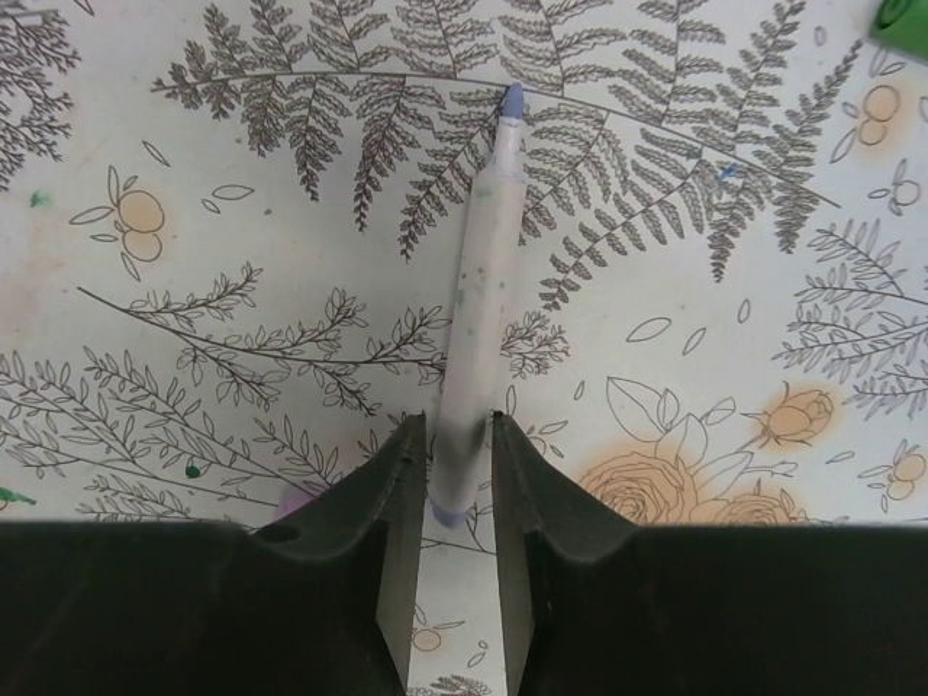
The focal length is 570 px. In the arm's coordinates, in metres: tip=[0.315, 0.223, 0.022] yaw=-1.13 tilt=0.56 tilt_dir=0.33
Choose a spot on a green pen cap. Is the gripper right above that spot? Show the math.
Green pen cap: at (901, 25)
Where the gripper would land: (459, 425)
Error right in the image ~ 0.097 m
Error up in the image ~ 0.095 m
Image right, in the arm's axes = (cos(yaw), sin(yaw)) = (cos(-1.13), sin(-1.13)) = (0.427, -0.904)
Image up, in the arm's axes = (-sin(yaw), cos(yaw)) = (0.904, 0.427)
Move = error right * image right + error up * image up = 0.097 * (0.427, -0.904) + 0.095 * (0.904, 0.427) = (0.127, -0.047) m
New position = tip + move = (0.315, 0.223) + (0.127, -0.047) = (0.442, 0.176) m
Distance to move = sqrt(0.127**2 + (-0.047)**2) = 0.135 m
Lined up (within 0.02 m)? 0.135 >= 0.02, so no
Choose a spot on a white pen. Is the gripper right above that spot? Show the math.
White pen: at (498, 192)
Where the gripper would land: (459, 425)
Error right in the image ~ 0.009 m
Error up in the image ~ 0.059 m
Image right, in the arm's axes = (cos(yaw), sin(yaw)) = (cos(-1.13), sin(-1.13)) = (0.427, -0.904)
Image up, in the arm's axes = (-sin(yaw), cos(yaw)) = (0.904, 0.427)
Move = error right * image right + error up * image up = 0.009 * (0.427, -0.904) + 0.059 * (0.904, 0.427) = (0.057, 0.017) m
New position = tip + move = (0.315, 0.223) + (0.057, 0.017) = (0.372, 0.240) m
Distance to move = sqrt(0.057**2 + 0.017**2) = 0.059 m
Lined up (within 0.02 m)? 0.059 >= 0.02, so no
